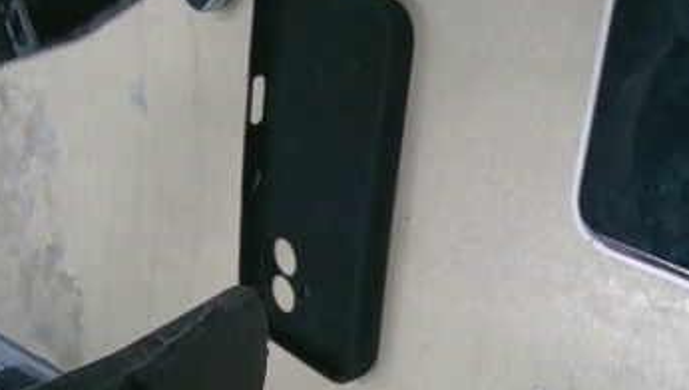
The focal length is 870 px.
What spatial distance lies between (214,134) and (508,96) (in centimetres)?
16.7

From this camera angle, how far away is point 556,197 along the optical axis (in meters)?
0.262

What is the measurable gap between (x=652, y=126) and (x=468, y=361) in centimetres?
12.0

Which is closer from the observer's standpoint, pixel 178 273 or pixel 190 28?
pixel 190 28

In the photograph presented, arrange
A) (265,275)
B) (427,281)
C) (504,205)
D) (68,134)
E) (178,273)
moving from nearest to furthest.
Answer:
(504,205)
(427,281)
(265,275)
(178,273)
(68,134)

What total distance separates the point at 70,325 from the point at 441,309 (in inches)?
12.16

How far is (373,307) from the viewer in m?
0.333

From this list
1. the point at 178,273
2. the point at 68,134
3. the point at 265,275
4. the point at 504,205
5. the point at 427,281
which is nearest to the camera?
the point at 504,205

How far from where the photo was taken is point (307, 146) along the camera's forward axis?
1.130ft

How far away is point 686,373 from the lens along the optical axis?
0.236 m

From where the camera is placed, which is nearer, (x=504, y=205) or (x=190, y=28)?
(x=504, y=205)

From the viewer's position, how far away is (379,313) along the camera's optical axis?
0.334 meters

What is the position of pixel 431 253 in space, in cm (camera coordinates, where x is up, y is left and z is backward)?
(-2.1, -3.2, -30.8)

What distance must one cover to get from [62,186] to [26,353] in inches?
5.86

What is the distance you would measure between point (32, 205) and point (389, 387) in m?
0.300

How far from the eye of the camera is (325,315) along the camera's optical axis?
0.356 metres

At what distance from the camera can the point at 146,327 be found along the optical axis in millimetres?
481

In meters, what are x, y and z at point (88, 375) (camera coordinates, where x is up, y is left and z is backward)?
(-0.021, 0.029, -0.110)

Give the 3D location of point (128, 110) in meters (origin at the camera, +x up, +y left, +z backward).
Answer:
(0.040, 0.100, -0.448)

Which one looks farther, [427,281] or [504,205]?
[427,281]

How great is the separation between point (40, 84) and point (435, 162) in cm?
29.3

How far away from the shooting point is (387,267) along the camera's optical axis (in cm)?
32.7

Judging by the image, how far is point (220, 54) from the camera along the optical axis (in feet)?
1.259
